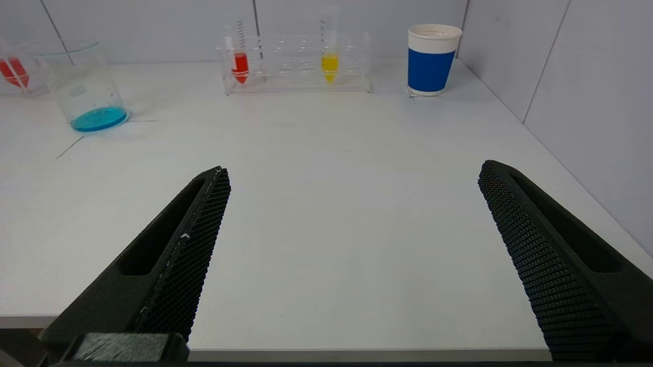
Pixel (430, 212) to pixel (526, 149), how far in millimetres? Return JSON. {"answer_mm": 177}
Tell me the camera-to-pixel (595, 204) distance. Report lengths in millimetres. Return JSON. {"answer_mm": 311}
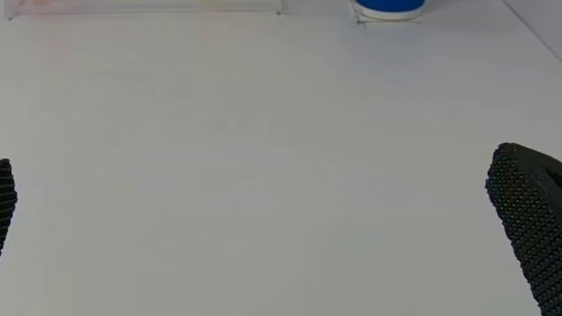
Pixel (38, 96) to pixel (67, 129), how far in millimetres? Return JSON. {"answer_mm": 51}
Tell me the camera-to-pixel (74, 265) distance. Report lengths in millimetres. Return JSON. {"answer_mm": 281}
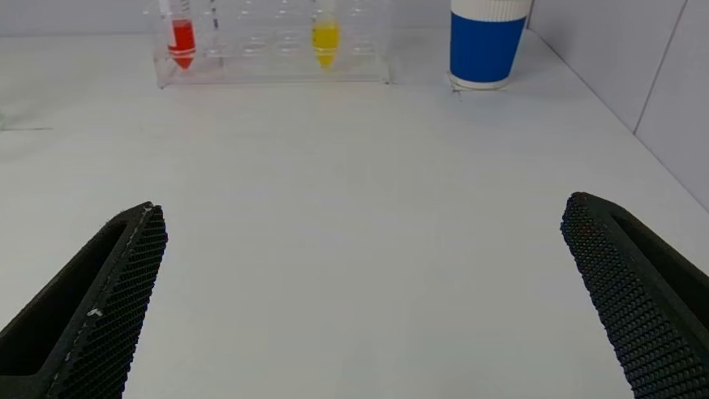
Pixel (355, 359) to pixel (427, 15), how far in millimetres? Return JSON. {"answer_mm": 542}
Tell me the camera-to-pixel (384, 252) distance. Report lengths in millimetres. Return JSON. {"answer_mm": 320}
